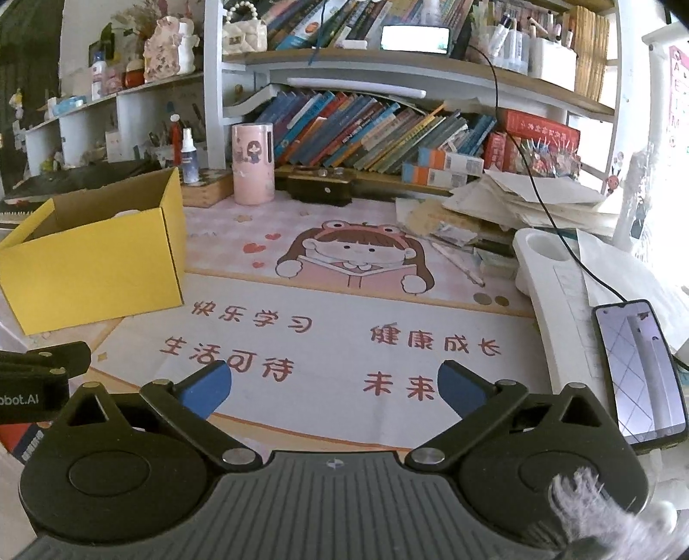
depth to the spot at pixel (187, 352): 11.1 in
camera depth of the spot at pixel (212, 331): 12.2 in
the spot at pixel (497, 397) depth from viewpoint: 3.0 in
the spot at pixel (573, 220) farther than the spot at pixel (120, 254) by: 4.7 in
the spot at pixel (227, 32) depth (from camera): 21.3 in
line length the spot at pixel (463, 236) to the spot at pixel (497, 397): 18.9 in
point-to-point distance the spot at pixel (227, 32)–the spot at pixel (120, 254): 24.2 in
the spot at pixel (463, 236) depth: 20.0 in
